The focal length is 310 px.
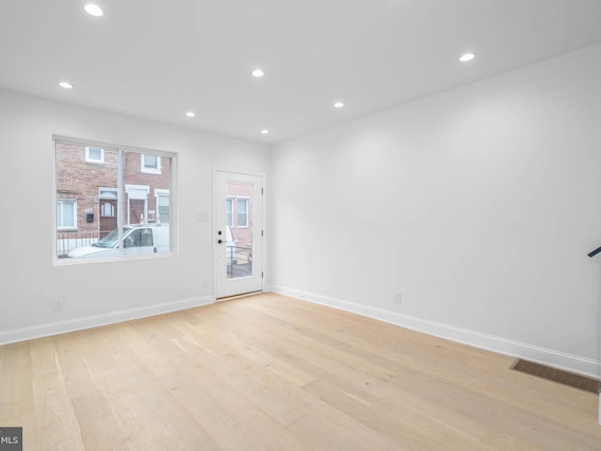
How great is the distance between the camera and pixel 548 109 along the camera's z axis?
9.49 ft

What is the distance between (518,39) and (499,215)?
1.55 m

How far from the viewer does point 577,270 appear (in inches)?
110

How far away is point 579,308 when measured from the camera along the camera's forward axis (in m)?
2.77

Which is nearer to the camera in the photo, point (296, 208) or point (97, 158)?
point (97, 158)

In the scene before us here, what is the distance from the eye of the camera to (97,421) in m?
1.98

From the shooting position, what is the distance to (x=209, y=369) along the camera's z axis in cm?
272

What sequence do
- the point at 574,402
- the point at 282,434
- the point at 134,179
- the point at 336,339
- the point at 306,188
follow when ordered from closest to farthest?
the point at 282,434
the point at 574,402
the point at 336,339
the point at 134,179
the point at 306,188

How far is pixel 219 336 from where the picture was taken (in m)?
3.48

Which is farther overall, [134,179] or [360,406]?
[134,179]

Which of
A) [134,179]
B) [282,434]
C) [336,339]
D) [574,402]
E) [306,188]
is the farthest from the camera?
[306,188]

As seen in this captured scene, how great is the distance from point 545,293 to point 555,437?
136 cm

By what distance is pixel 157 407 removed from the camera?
84.9 inches

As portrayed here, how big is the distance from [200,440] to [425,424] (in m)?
1.45

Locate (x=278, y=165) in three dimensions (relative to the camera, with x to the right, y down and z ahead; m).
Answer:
(-0.41, -1.10, 5.56)

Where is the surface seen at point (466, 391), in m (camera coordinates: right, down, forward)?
(1.30, 1.30, 2.47)

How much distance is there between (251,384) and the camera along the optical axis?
2.47 meters

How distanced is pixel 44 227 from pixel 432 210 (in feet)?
14.8

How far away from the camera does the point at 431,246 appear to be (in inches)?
144

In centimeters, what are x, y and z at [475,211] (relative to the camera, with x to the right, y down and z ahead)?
(185, -15, 332)

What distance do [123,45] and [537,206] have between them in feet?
12.9

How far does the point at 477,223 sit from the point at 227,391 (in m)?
2.92
